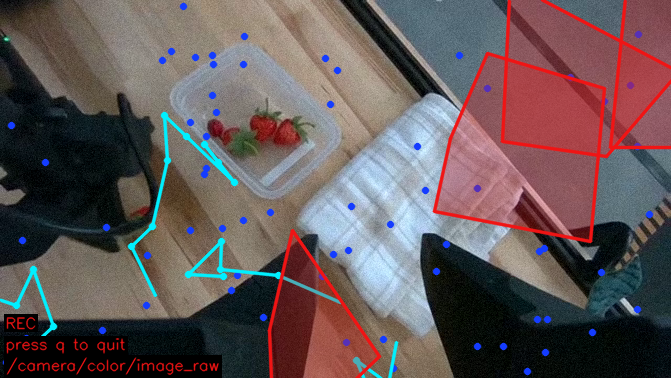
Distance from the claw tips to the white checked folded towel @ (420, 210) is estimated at 30.5 cm.
